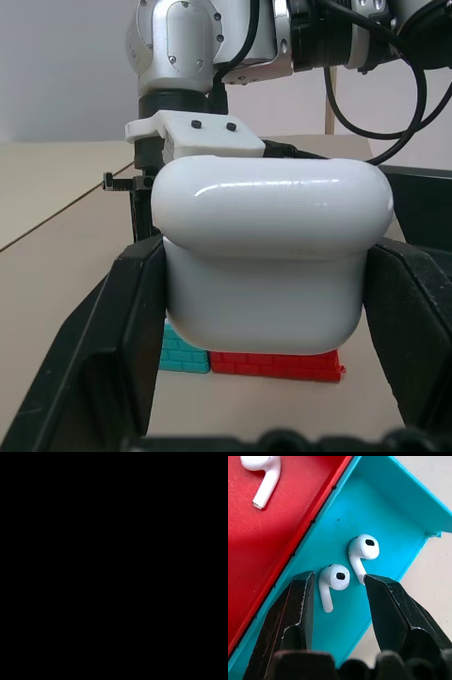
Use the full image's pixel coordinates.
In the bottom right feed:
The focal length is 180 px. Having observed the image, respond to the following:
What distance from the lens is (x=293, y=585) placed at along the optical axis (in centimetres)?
8.7

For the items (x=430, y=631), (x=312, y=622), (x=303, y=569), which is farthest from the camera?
(x=303, y=569)

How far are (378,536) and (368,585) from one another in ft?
0.107

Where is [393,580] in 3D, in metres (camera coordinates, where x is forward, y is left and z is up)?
(0.093, -0.026, -0.006)

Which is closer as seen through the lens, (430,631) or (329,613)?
(430,631)

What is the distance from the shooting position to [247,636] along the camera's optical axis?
0.074m

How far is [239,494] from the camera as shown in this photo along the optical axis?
91mm

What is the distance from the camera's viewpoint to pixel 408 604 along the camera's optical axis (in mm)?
71

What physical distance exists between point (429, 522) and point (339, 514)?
2.18 inches

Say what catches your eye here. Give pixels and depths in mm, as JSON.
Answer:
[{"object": "tiny white earbud", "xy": [334, 579], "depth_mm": 104}]

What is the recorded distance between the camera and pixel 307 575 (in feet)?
0.331

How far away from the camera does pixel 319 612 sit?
0.115 meters

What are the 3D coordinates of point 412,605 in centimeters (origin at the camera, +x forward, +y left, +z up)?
(7.1, -2.7, -1.4)

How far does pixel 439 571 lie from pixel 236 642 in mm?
133

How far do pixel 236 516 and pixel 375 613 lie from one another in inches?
3.47

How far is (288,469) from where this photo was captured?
95 millimetres

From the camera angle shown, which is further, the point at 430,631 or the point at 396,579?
the point at 396,579

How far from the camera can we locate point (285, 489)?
3.82 inches
